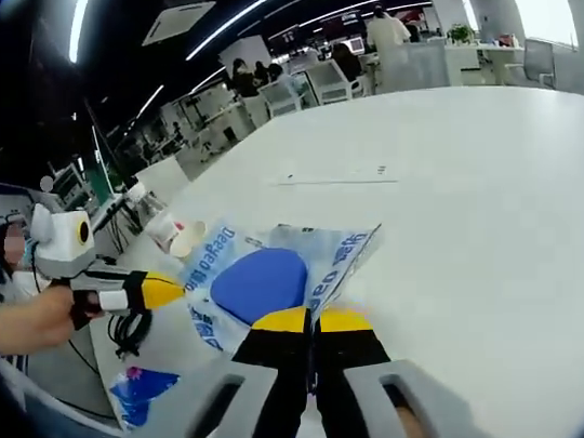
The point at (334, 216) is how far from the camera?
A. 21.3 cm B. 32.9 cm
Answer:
B
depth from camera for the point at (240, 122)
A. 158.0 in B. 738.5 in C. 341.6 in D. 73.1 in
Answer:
A
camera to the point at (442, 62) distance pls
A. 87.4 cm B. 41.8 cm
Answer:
A
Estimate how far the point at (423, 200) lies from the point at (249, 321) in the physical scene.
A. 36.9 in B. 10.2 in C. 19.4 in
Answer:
B
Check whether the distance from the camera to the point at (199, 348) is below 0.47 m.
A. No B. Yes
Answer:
B
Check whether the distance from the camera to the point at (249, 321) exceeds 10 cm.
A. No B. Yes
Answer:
B
